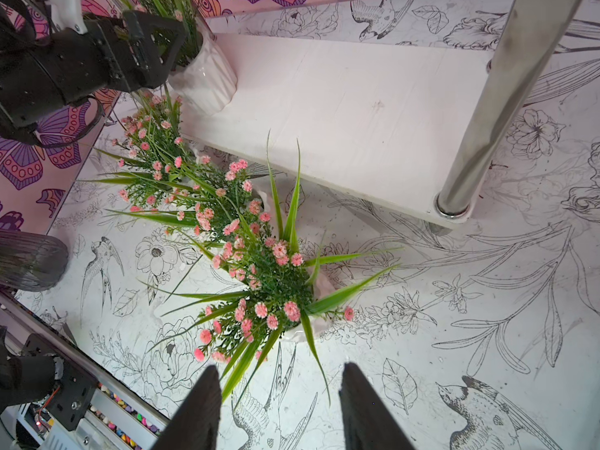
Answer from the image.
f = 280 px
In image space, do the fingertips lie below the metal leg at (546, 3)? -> yes
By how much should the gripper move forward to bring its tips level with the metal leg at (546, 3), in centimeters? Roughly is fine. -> 7
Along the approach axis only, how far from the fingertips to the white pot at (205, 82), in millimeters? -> 385
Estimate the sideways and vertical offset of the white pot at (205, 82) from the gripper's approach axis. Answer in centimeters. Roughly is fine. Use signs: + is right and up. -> -11, 8
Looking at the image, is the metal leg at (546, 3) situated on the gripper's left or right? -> right
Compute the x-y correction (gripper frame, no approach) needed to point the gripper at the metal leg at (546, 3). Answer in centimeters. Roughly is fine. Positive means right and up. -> 11, 11
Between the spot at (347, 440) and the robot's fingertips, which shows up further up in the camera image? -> the robot's fingertips
